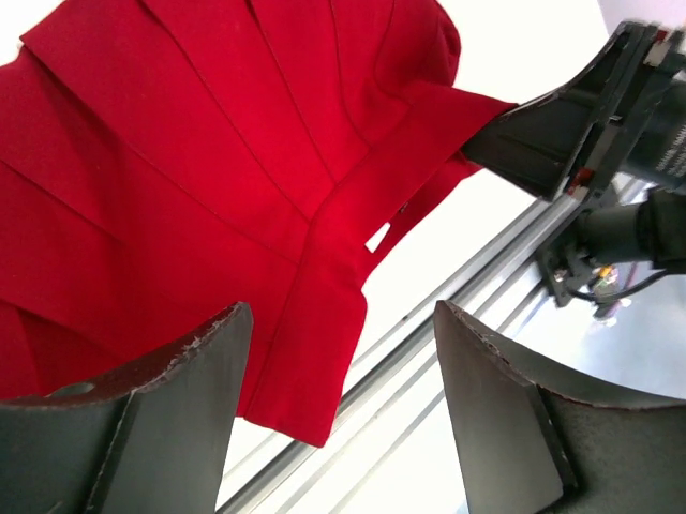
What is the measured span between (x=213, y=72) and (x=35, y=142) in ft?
0.296

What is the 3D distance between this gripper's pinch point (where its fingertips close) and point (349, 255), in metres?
0.121

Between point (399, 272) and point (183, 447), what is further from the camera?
point (399, 272)

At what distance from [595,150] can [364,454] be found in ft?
0.811

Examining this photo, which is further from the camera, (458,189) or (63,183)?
(458,189)

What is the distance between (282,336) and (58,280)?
116mm

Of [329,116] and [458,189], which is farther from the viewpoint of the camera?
[458,189]

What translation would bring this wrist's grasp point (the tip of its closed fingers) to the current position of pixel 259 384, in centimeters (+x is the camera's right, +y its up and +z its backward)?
(-4.5, -5.7, -8.8)

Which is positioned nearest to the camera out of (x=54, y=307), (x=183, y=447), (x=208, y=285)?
(x=183, y=447)

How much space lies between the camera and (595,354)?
50.0 cm

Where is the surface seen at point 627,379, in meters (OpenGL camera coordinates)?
(0.379, -0.166, -0.543)

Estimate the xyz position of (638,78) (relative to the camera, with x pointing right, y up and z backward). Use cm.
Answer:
(15.7, 9.2, -21.8)

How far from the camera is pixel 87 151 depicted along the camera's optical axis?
0.196 metres

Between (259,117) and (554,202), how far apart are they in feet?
1.197

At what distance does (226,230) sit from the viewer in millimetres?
240

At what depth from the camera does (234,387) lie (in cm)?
12.6

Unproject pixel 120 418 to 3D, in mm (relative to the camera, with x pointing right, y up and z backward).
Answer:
(-34, -25, -64)

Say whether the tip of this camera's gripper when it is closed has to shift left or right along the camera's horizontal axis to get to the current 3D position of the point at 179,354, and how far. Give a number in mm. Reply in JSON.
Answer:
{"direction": "left", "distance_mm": 34}

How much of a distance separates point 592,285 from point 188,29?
19.88 inches

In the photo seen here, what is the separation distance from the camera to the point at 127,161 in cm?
20.5

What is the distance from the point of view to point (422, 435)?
0.329 m

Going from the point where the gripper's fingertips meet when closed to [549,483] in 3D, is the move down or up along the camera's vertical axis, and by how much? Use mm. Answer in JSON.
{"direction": "down", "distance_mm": 20}

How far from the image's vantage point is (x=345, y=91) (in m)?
0.278

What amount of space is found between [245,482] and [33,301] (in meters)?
0.157

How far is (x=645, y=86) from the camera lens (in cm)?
21.7

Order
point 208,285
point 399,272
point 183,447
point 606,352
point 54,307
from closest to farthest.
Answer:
point 183,447
point 54,307
point 208,285
point 399,272
point 606,352

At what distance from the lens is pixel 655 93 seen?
0.216m
